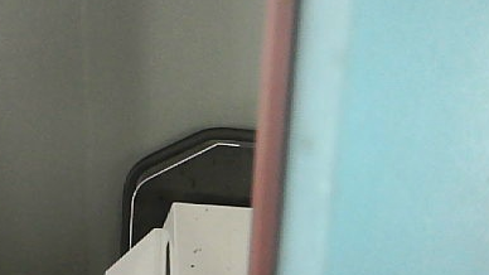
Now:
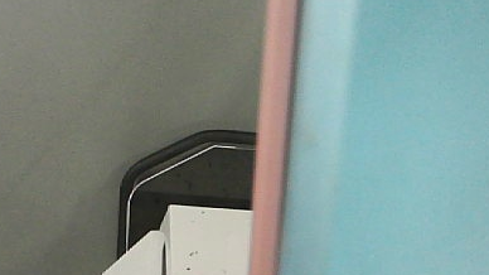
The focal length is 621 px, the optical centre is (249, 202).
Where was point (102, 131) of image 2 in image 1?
[106, 130]
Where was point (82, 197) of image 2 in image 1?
[86, 195]
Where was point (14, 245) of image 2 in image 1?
[20, 243]
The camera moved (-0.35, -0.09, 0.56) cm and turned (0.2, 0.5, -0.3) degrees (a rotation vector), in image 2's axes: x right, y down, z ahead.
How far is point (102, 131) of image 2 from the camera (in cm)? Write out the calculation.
Match in image 1: (106, 130)
Lens distortion: small
Corrected for the turn = (106, 130) rotated by (-0.2, -0.5, 0.3) degrees = (101, 131)
Disparity in x = 101 - 102 = -1 px, too small to triangulate
Depth by eye ≈ 92.5 cm
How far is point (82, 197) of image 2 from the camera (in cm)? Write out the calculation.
Match in image 1: (86, 195)
Lens distortion: small
Corrected for the turn = (86, 195) rotated by (-0.2, -0.5, 0.3) degrees = (80, 196)
Disparity in x = 80 - 82 = -2 px, too small to triangulate
Depth by eye ≈ 93.2 cm
